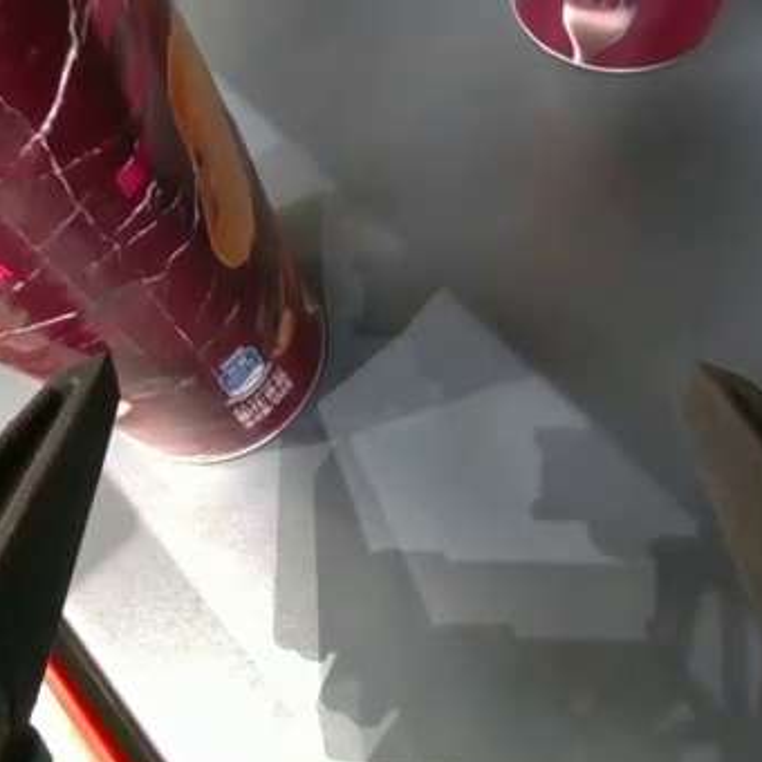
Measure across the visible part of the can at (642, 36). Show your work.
True size: about 5.5 cm
Edge pixels: (532, 36), (704, 36)
Size in pixels = 704 - 532 = 172 px
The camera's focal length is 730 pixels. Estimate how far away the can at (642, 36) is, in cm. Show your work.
Distance = focal length * true size / size in pixels = 730 * 5.5 / 172 = 23.3 cm
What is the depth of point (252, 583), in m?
0.197
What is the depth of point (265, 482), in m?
0.206
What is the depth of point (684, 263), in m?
0.221
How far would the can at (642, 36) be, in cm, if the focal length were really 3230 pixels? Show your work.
Distance = focal length * true size / size in pixels = 3230 * 5.5 / 172 = 103.3 cm
